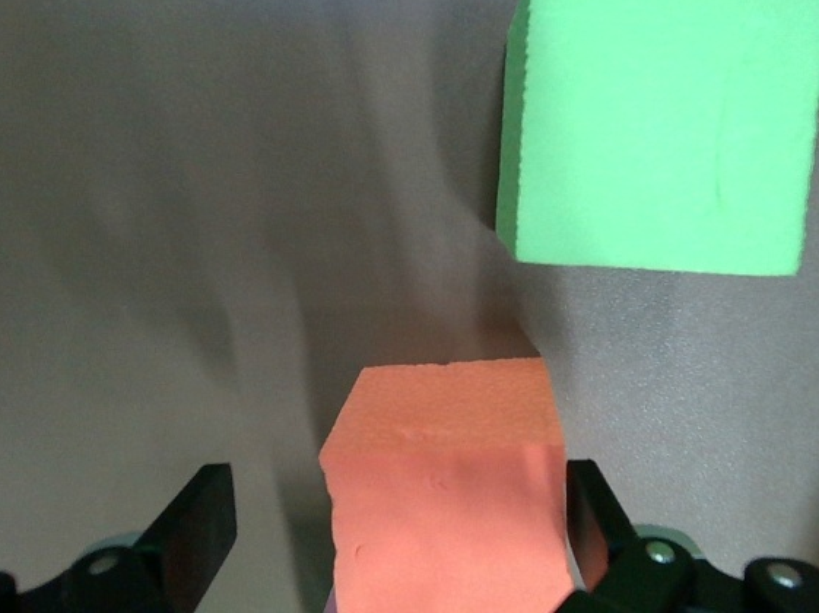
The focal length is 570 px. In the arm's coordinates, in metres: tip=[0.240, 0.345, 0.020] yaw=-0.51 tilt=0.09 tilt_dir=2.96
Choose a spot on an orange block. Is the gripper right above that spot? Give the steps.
Orange block: at (443, 456)
Where the gripper would land: (401, 470)
Error right in the image ≈ 0.015 m
Error up in the image ≈ 0.020 m
Image right, in the arm's axes = (cos(yaw), sin(yaw)) = (cos(-0.51), sin(-0.51)) = (0.873, -0.488)
Image up, in the arm's axes = (-sin(yaw), cos(yaw)) = (0.488, 0.873)
Move = error right * image right + error up * image up = 0.015 * (0.873, -0.488) + 0.020 * (0.488, 0.873) = (0.023, 0.010) m
Target = tip + move = (0.240, 0.345) + (0.023, 0.010) = (0.263, 0.355) m
Distance to move = sqrt(0.023^2 + 0.010^2) = 0.025 m
Lined up (within 0.02 m)? 0.025 >= 0.02, so no
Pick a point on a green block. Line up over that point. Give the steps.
Green block: at (663, 88)
Where the gripper would land: (401, 470)
Error right in the image ≈ 0.060 m
Error up in the image ≈ 0.101 m
Image right, in the arm's axes = (cos(yaw), sin(yaw)) = (cos(-0.51), sin(-0.51)) = (0.873, -0.488)
Image up, in the arm's axes = (-sin(yaw), cos(yaw)) = (0.488, 0.873)
Move = error right * image right + error up * image up = 0.060 * (0.873, -0.488) + 0.101 * (0.488, 0.873) = (0.102, 0.059) m
Target = tip + move = (0.240, 0.345) + (0.102, 0.059) = (0.342, 0.404) m
Distance to move = sqrt(0.102^2 + 0.059^2) = 0.118 m
Lined up before the move (within 0.02 m)? 0.118 >= 0.02, so no
